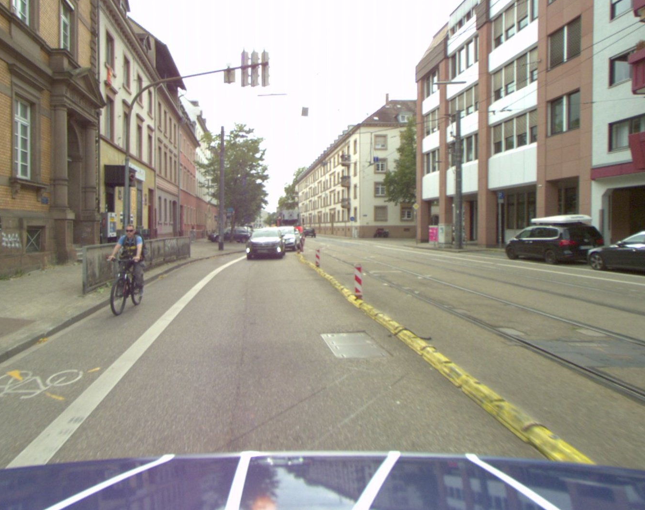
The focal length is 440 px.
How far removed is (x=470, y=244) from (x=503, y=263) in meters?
15.4

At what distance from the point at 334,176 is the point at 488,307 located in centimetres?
7045

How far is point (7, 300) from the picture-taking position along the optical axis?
7.99 meters

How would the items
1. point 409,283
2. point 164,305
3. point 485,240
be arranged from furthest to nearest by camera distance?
point 485,240 > point 409,283 > point 164,305

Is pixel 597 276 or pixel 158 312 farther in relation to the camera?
pixel 597 276

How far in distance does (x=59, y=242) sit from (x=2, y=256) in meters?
3.08

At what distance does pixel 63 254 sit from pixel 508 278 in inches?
547

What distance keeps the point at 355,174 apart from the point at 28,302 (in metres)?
57.8

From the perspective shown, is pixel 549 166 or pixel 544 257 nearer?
pixel 544 257

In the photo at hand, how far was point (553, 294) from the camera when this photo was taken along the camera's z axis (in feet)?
38.3

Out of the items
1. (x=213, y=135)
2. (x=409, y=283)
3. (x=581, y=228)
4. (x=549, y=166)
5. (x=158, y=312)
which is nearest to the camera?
(x=158, y=312)

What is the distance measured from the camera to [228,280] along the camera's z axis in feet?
44.9

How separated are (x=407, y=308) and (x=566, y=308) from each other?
3.06m

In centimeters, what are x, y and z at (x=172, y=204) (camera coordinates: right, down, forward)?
(-1252, -411, 3431)

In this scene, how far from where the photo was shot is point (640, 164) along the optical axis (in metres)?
17.7

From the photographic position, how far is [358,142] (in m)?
60.7

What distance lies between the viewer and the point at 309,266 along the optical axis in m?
17.3

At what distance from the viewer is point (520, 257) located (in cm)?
2304

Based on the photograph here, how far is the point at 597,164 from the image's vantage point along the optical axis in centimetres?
2145

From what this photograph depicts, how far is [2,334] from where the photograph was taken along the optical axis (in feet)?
19.6

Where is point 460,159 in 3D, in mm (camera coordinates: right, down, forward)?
(8550, -6281, 30241)

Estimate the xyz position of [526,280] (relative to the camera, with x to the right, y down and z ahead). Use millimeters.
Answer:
(5886, 705, 14504)

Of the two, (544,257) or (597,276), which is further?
(544,257)
